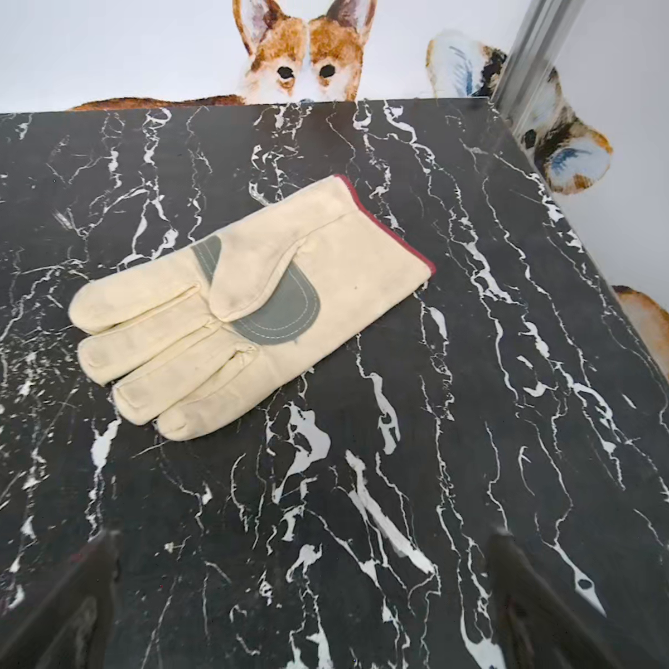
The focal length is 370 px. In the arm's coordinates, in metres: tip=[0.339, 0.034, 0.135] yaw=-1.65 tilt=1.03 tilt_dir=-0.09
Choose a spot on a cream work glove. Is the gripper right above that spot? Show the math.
Cream work glove: pixel (248, 308)
Spot straight below the gripper: (301, 576)
Gap right in the picture: about -0.040 m
Gap up in the picture: about 0.151 m
Picture right, in the arm's axes = (cos(yaw), sin(yaw)) = (cos(-1.65), sin(-1.65)) = (-0.079, -0.997)
Picture up, in the arm's axes = (-sin(yaw), cos(yaw)) = (0.997, -0.079)
Move = gap right * picture right + gap up * picture up = -0.040 * (-0.079, -0.997) + 0.151 * (0.997, -0.079) = (0.154, 0.028) m
New position = tip + move = (0.339, 0.034) + (0.154, 0.028) = (0.493, 0.062) m
Distance to move = sqrt(0.154^2 + 0.028^2) = 0.157 m
Lined up (within 0.02 m)? 0.157 >= 0.02, so no
